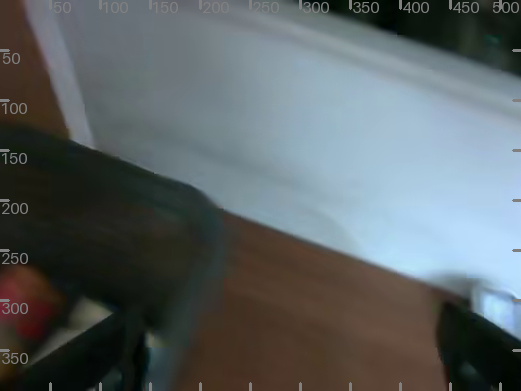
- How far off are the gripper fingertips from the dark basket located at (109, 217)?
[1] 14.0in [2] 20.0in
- [1] 14.0in
